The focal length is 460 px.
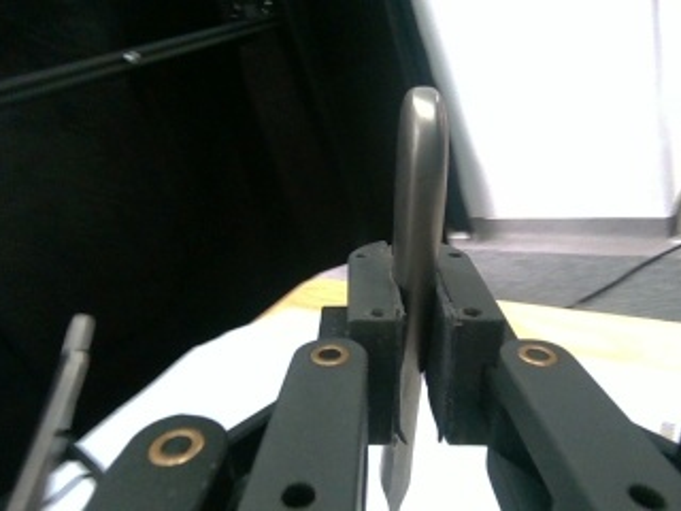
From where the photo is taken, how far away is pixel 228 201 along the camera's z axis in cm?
144.0

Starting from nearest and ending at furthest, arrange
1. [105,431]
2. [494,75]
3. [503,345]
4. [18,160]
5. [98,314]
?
[503,345] → [105,431] → [18,160] → [98,314] → [494,75]

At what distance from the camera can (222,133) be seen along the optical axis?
4.619 feet

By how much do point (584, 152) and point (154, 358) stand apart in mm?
1547

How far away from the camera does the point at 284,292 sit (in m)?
1.61

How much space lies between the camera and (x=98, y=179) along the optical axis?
1191 millimetres

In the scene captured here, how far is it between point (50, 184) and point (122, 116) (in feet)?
0.81

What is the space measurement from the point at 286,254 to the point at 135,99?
0.65 metres

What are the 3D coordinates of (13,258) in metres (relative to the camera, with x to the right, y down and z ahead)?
(-0.744, 0.007, 1.091)

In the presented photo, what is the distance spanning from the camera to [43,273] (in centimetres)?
113.0

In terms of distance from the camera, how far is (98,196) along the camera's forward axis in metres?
1.20

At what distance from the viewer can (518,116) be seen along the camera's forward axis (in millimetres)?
1672

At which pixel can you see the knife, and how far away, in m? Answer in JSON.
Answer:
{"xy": [420, 203], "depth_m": 0.083}

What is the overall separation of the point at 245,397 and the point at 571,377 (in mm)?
445

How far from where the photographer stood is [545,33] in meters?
1.47

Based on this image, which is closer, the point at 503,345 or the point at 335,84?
the point at 503,345

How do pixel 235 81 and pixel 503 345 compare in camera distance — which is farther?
pixel 235 81

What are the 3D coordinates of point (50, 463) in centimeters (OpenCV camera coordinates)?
(-14.5, 10.4, 23.8)
